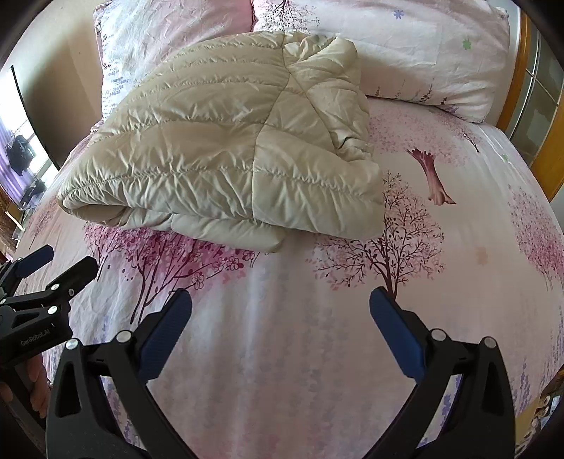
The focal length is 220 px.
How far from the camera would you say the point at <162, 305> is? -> 13.8cm
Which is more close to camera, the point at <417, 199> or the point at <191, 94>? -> the point at <191, 94>
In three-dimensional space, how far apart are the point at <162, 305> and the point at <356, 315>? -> 13.8cm
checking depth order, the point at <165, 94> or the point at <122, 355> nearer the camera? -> the point at <122, 355>
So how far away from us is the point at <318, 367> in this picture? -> 11.0cm
